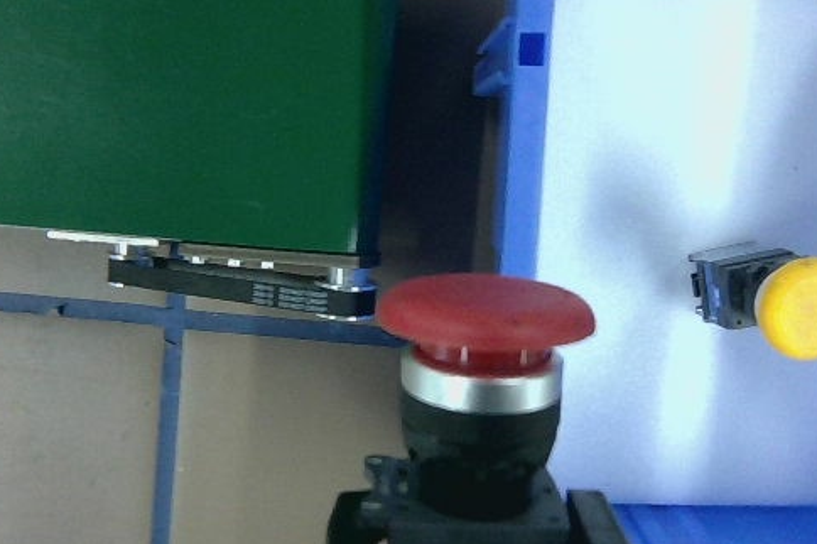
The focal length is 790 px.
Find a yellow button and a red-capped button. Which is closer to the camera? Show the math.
Yellow button: at (807, 304), depth ~ 28.8 cm
Red-capped button: at (473, 323), depth ~ 14.9 cm
Comparison: 14.9 < 28.8
Closer to the camera: red-capped button
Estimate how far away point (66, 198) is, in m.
0.315
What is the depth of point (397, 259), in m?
0.395
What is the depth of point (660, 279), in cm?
36.6
